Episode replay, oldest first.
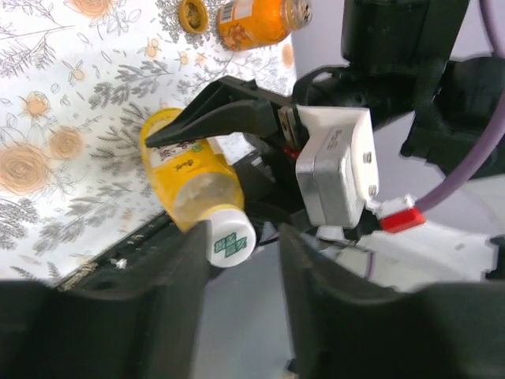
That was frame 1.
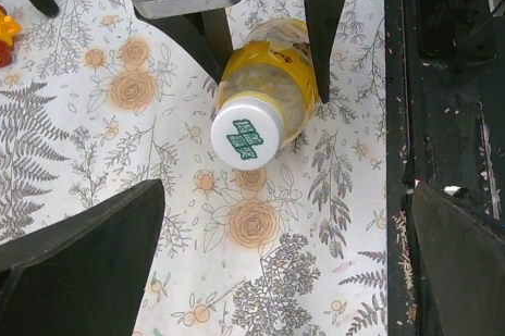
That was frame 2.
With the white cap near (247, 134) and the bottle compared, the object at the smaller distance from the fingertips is the white cap.
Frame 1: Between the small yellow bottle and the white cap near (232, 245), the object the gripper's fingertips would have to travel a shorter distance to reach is the white cap.
